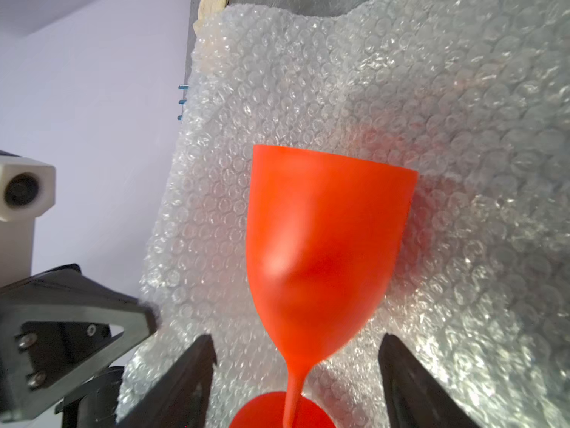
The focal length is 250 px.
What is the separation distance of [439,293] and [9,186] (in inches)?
9.26

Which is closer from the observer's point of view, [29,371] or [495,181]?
[495,181]

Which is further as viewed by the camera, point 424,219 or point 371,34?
point 371,34

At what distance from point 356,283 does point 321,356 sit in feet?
0.10

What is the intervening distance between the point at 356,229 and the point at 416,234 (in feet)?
0.25

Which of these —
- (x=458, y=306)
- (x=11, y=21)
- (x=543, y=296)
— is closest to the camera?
(x=543, y=296)

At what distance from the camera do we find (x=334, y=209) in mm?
78

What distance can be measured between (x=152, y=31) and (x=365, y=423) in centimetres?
74.0

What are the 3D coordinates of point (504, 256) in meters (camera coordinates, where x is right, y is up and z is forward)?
(0.095, -0.017, 0.107)

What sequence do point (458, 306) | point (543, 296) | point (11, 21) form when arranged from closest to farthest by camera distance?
point (543, 296) < point (458, 306) < point (11, 21)

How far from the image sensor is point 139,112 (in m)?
0.57

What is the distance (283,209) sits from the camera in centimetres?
8.4

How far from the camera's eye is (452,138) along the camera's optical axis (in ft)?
0.40

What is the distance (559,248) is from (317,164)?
0.10 metres

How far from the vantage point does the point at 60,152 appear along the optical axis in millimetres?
511

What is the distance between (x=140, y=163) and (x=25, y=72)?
233 mm

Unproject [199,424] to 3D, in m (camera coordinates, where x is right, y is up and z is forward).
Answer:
(-0.028, -0.064, 0.086)

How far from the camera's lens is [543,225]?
97mm

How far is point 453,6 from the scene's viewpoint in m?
0.12

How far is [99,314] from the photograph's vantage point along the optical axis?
0.498 feet

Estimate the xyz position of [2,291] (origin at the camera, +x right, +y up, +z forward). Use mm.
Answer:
(-160, -41, 151)

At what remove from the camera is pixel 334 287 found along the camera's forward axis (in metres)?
0.08
